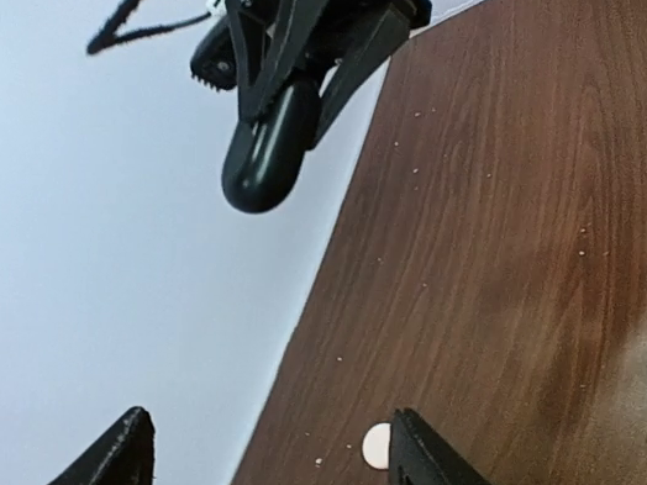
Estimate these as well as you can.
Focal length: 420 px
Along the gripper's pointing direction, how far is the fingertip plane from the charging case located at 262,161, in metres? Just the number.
0.091
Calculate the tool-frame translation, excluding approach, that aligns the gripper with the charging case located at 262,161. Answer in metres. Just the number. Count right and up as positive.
-0.004, 0.040
